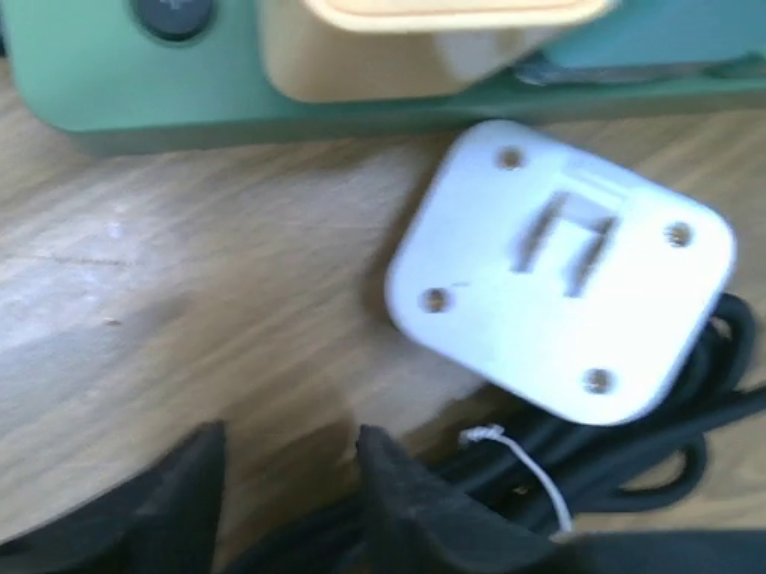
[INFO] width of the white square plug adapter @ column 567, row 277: 6.5 cm
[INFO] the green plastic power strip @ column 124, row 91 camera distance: 10.8 cm
